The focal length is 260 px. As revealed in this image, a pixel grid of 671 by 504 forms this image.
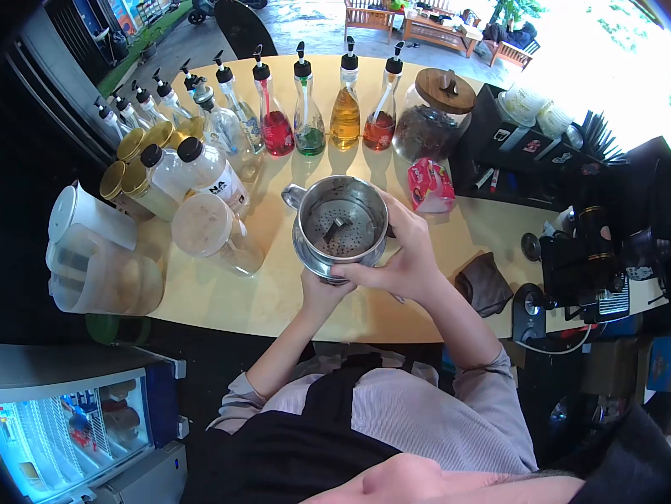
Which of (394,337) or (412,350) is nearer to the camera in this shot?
(394,337)

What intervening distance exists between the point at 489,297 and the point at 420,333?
0.594 ft

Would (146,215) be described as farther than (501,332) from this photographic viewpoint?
Yes

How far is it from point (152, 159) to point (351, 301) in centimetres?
45.9

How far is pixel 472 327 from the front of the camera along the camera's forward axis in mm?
290

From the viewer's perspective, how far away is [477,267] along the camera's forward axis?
1.655ft

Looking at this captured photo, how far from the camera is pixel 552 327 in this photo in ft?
1.528

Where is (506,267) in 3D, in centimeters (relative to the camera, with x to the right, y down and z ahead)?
(40.3, 3.4, 51.1)

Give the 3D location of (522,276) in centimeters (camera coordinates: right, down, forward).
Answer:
(45.9, 5.7, 51.2)

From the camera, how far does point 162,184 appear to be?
1.309 ft

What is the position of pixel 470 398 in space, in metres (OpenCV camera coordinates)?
(0.184, 0.200, 0.275)

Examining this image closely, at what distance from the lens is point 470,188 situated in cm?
51.7

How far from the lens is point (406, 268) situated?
235 millimetres

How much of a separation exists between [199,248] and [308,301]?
0.654 feet

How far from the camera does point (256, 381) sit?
40.1cm

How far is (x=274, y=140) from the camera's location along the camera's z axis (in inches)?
20.45

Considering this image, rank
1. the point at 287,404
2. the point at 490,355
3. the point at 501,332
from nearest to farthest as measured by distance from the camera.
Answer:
the point at 287,404
the point at 490,355
the point at 501,332

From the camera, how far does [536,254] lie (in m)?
0.523

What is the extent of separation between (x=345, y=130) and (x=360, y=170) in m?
0.101

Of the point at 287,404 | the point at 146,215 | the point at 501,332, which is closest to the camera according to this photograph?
the point at 287,404

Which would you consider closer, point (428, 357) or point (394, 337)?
point (394, 337)

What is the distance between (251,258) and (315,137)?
0.291 meters

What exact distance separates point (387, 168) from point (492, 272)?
13.56 inches
